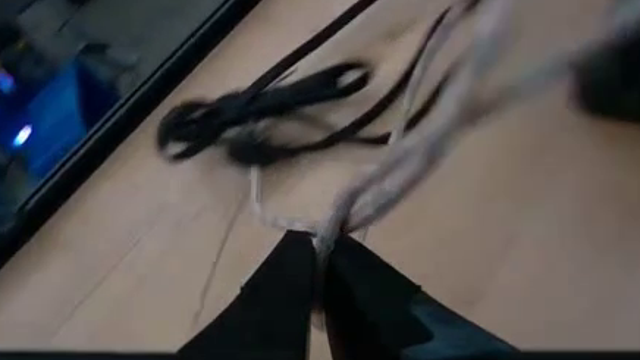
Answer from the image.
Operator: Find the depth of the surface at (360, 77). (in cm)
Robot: 31.1
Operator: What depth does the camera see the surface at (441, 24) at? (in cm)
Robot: 33.6
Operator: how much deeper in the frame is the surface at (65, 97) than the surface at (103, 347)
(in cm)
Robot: 105.4
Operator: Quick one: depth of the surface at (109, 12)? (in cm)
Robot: 287.1
